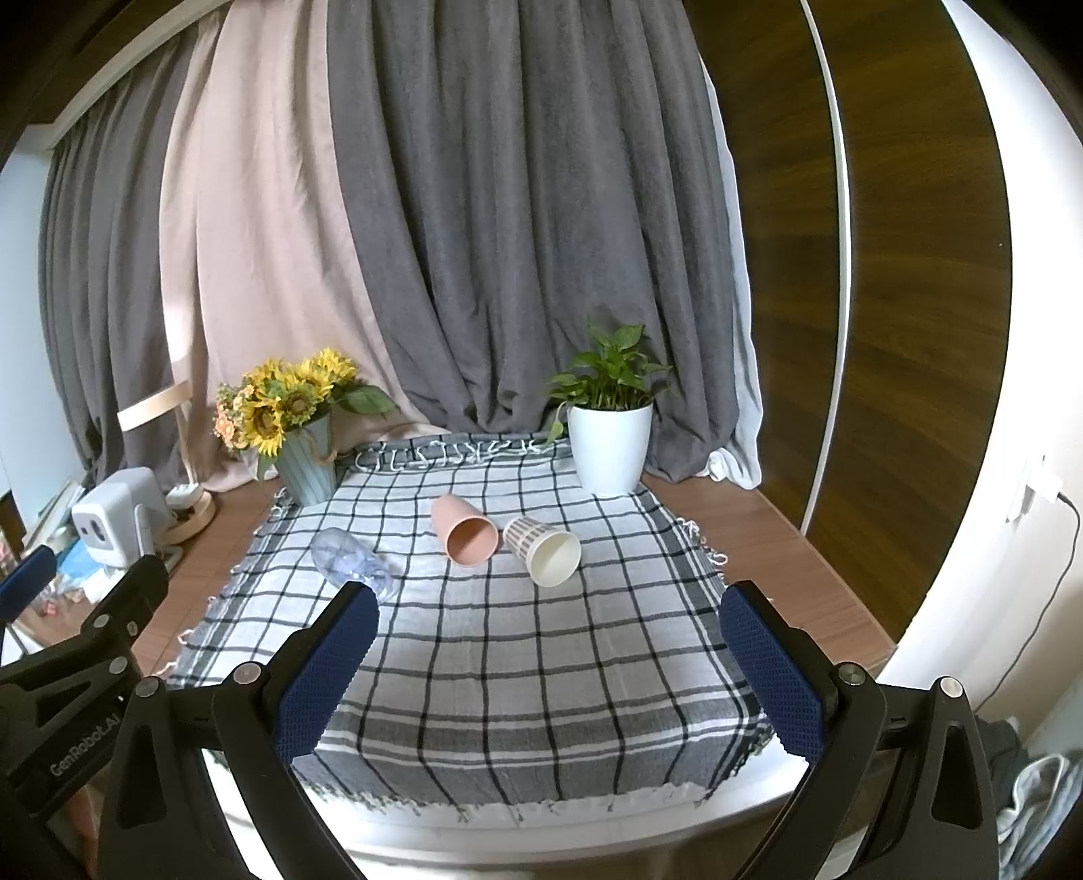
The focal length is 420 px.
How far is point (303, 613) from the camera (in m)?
0.455
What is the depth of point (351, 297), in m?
0.719
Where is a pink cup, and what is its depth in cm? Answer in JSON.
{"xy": [468, 533], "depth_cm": 57.1}
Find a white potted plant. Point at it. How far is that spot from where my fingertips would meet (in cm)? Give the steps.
Where the fingertips would meet: pixel (550, 580), depth: about 12.9 cm
White potted plant: pixel (607, 399), depth: about 66.9 cm
Ahead = object depth - fingertip depth = 66.9 - 12.9 = 54.0 cm
Right of the fingertips: about 9.7 cm
Down from the fingertips: about -14.4 cm
Distance = sqrt(ahead^2 + right^2 + down^2) = sqrt(54.0^2 + 9.7^2 + (-14.4)^2) = 56.7 cm
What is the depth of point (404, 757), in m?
0.299
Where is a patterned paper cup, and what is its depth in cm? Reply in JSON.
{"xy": [550, 551], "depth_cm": 50.1}
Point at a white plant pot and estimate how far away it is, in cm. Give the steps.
Location: (607, 441)
Edge pixels: (573, 452), (646, 450)
Span in the image = sqrt((646 - 573)^2 + (452 - 450)^2) = 73 px
Physical span: about 12.3 cm
Distance from the camera = focal length * physical span / span in the image = 420 * 12.3 / 73 = 70.8 cm
